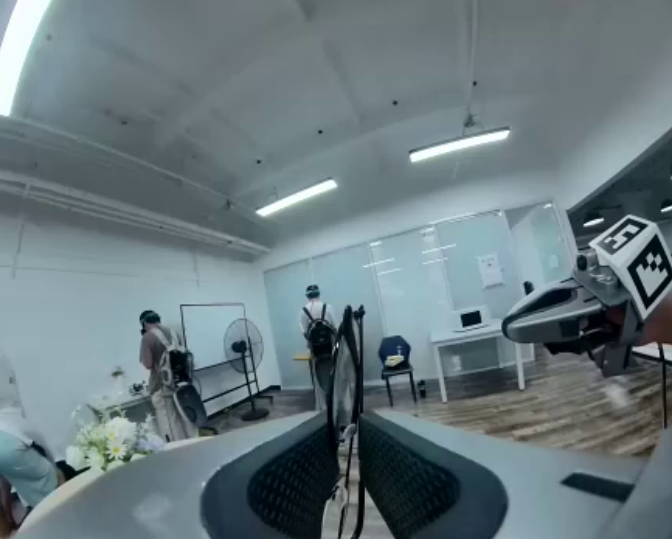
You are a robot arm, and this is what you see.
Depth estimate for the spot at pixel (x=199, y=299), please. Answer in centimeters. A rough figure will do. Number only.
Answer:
323
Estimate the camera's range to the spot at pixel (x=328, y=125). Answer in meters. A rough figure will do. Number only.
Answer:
2.92
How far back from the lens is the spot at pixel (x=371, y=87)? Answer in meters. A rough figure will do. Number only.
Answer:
2.41
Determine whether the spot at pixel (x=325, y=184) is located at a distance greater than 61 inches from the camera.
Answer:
Yes.
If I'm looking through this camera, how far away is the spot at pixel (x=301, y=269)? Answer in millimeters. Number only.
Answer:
4158
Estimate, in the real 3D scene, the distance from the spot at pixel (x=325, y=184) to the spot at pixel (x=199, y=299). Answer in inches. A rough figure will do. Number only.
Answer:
96
